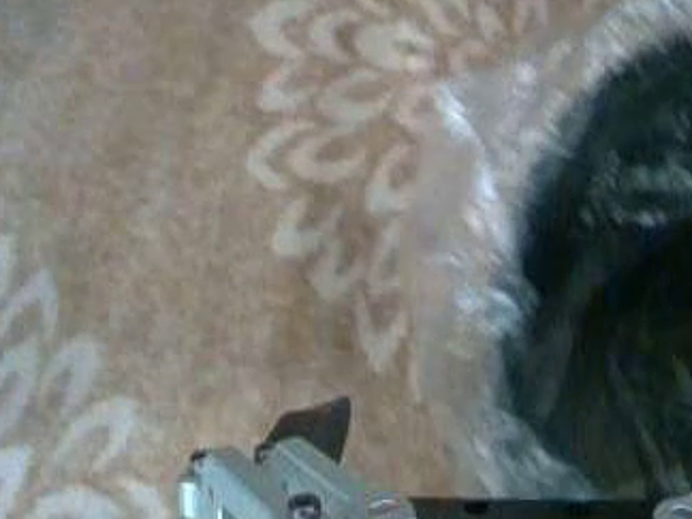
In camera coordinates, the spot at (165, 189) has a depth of 58.3 cm.
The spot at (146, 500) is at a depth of 52.7 cm.
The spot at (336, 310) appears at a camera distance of 54.1 cm.
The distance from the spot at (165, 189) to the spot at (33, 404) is 14.7 cm.
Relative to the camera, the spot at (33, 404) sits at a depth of 55.4 cm.
